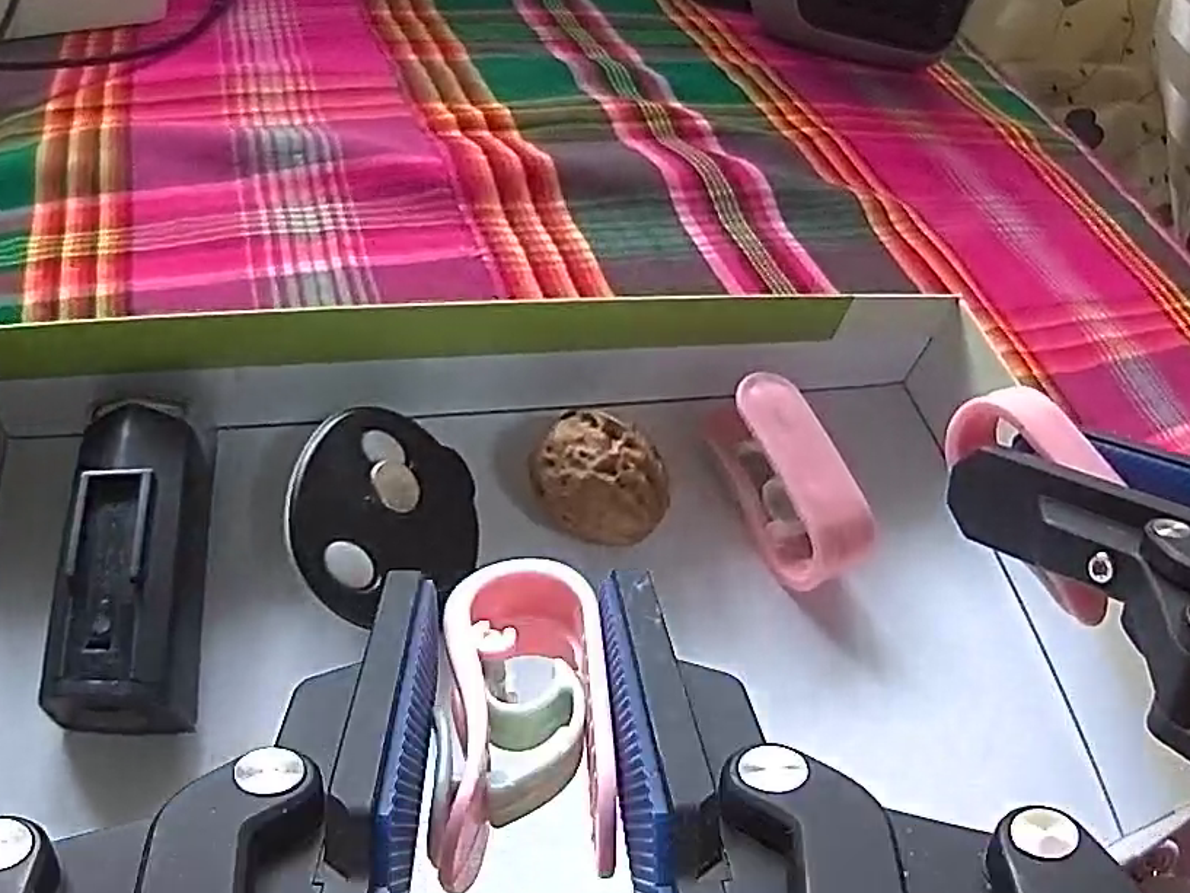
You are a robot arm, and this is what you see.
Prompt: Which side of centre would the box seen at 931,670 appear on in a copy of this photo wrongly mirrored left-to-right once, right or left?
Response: Left.

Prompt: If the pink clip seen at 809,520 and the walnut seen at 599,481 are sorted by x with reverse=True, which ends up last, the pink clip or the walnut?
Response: The walnut.

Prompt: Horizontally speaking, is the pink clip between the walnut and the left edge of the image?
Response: No.

